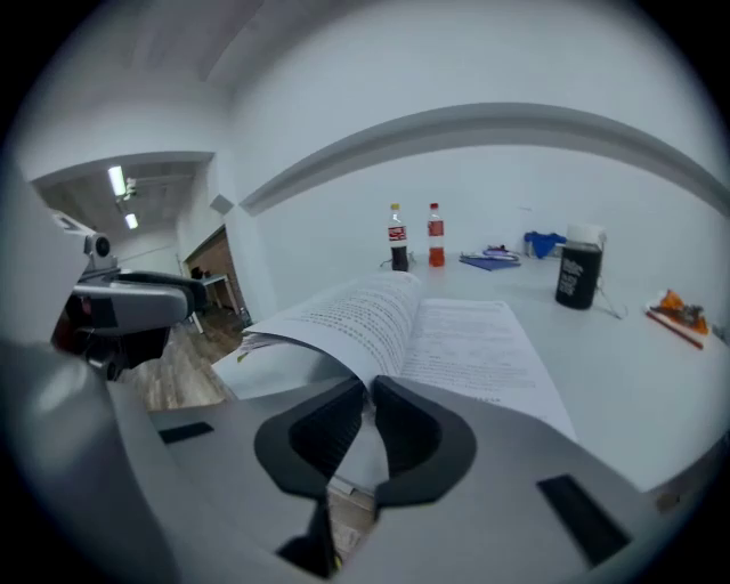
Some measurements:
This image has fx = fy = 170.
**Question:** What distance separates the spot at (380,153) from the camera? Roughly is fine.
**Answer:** approx. 34 in

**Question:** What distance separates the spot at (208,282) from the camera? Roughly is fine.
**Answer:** approx. 90 in

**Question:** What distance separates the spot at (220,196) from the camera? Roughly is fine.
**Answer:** approx. 54 in

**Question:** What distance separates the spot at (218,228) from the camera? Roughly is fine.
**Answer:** approx. 81 in

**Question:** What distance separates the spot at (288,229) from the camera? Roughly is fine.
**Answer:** approx. 57 in

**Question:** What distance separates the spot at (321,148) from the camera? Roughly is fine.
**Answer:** approx. 35 in

